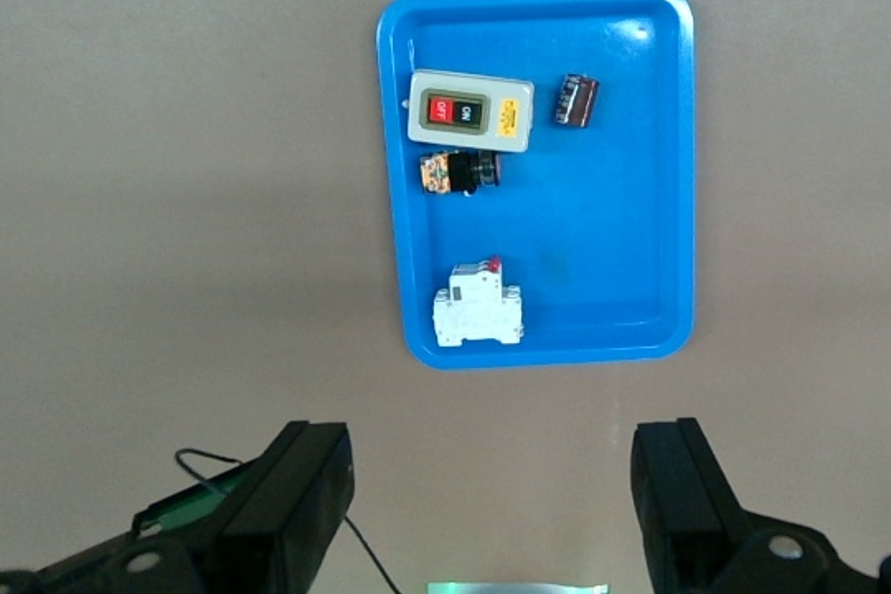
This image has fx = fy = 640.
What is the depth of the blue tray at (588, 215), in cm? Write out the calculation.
Actual size ≈ 26.1 cm
Opposite edges: (389, 184), (693, 167)
Size in the image = sqrt((693 - 389)^2 + (184 - 167)^2) = 304 px
Distance from the camera = focal length * actual size / size in the image = 640 * 26.1 / 304 = 54.9 cm
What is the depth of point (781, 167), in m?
0.58
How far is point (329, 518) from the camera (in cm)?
17.2
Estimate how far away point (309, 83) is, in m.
0.56
